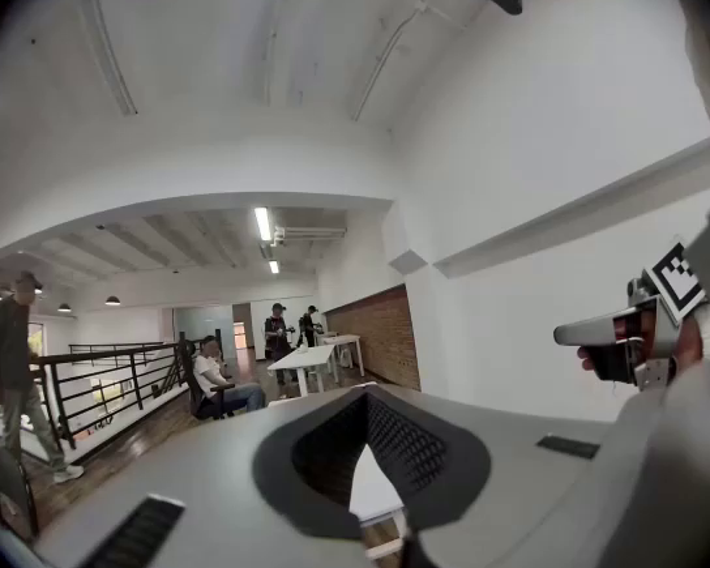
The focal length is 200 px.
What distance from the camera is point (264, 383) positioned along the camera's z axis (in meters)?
2.960

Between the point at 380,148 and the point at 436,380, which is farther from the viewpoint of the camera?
the point at 380,148

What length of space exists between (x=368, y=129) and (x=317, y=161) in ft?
2.412

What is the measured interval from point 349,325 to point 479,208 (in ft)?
10.290

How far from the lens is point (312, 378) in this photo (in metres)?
3.158

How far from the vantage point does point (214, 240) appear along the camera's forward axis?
342.8cm

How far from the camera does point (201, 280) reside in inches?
169.90

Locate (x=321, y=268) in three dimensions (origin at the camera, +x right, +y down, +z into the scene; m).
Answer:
(-0.854, -0.408, 5.011)

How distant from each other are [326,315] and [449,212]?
4.481 m

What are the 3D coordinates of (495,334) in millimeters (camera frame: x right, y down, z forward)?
(943, 334, 1140)

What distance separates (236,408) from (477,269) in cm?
244.4

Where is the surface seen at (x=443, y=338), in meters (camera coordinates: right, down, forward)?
(0.667, 0.411, 1.387)

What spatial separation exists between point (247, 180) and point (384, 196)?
107.1cm

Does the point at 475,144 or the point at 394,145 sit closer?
the point at 475,144

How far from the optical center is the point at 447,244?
4.380 feet

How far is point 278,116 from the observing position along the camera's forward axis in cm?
136.5

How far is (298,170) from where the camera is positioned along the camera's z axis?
135.1 cm

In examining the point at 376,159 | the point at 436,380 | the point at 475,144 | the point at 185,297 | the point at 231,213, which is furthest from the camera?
the point at 185,297

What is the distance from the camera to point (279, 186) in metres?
1.284

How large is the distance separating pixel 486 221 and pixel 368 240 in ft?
5.596

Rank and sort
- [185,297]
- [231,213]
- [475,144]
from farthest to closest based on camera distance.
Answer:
[185,297]
[231,213]
[475,144]

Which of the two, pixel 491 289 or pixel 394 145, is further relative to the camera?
pixel 394 145

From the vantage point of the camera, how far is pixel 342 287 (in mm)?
3673
